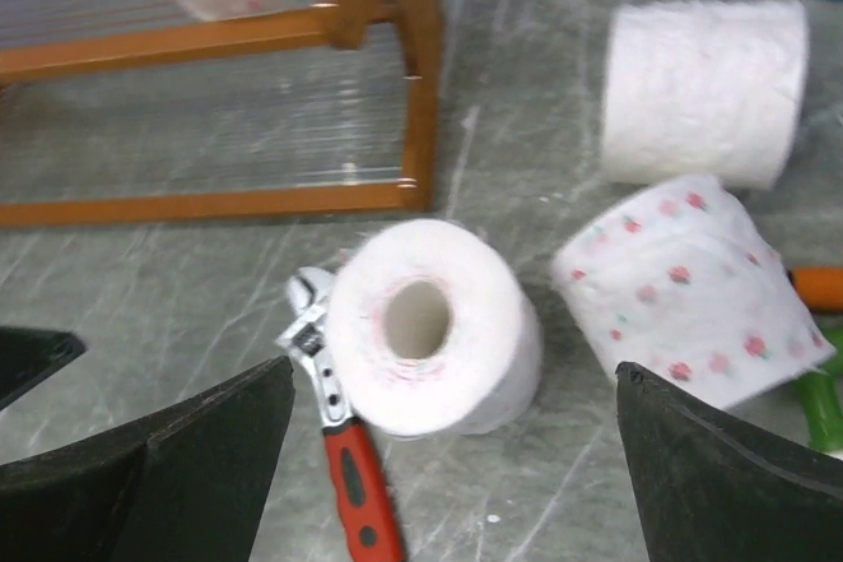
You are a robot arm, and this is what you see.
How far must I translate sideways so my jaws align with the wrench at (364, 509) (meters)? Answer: About 0.066 m to the left.
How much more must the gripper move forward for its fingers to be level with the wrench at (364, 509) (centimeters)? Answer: Looks like 5.2 cm.
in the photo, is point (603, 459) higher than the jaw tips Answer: No.
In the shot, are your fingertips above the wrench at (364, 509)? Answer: Yes.
